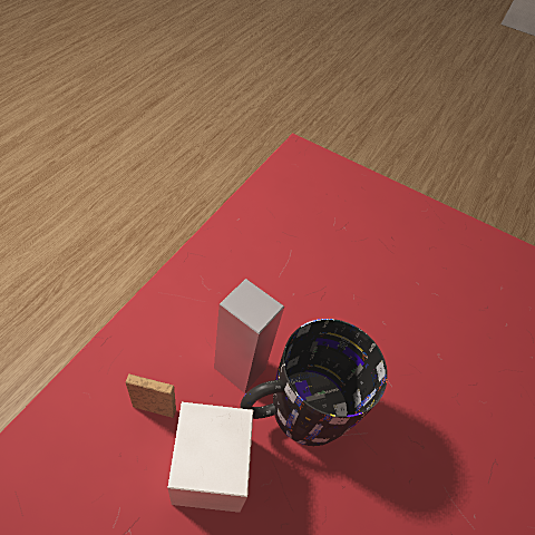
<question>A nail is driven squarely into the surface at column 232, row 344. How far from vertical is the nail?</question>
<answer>around 90°</answer>
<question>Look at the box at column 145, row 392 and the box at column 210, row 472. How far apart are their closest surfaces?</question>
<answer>around 1.3 centimetres</answer>
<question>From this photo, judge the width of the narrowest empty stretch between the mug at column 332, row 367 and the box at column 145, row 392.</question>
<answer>around 5.6 centimetres</answer>
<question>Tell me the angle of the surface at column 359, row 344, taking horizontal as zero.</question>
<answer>around 89°</answer>
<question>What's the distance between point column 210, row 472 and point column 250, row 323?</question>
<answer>around 11.0 centimetres</answer>
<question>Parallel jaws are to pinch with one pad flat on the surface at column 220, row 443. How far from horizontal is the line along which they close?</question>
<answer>around 90°</answer>
